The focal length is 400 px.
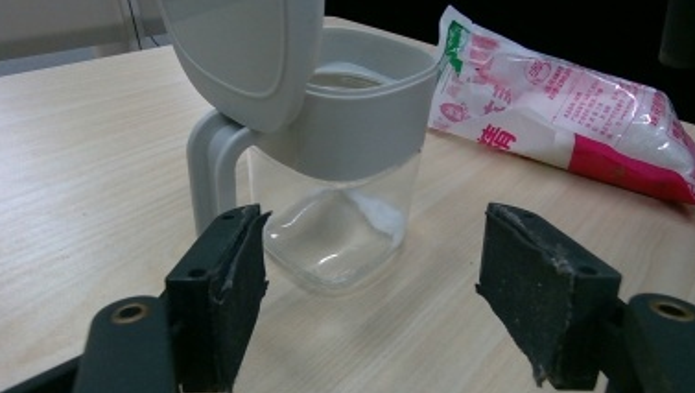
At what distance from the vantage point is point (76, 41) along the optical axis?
57.05 inches

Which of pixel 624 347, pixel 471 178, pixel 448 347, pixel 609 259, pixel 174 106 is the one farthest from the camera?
pixel 174 106

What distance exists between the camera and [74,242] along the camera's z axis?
0.216 m

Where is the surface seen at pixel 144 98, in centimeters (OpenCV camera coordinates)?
(-18.7, -9.0, 36.7)

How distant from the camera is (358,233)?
0.221 m

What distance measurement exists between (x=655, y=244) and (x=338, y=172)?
0.216 metres

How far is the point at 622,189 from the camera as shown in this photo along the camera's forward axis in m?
0.293

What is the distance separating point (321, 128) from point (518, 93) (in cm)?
20.8

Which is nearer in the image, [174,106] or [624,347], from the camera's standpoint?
[624,347]

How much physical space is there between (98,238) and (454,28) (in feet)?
1.038

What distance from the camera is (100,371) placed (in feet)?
0.165

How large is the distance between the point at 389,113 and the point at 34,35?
1712 millimetres

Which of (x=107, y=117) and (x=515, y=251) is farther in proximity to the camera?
(x=107, y=117)

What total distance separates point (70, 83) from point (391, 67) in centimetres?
35.2

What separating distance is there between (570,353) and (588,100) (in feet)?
0.870

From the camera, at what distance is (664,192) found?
0.272m

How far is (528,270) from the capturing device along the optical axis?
0.272ft

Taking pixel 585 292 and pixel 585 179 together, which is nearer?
pixel 585 292

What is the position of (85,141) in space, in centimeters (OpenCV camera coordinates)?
(-20.0, -4.2, 30.2)

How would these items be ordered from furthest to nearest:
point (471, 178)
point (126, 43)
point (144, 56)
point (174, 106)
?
point (126, 43) > point (144, 56) > point (174, 106) > point (471, 178)

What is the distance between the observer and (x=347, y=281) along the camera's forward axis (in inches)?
8.03

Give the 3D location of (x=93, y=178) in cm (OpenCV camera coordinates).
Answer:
(-17.0, -1.2, 26.4)

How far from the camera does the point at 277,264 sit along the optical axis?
0.693 feet
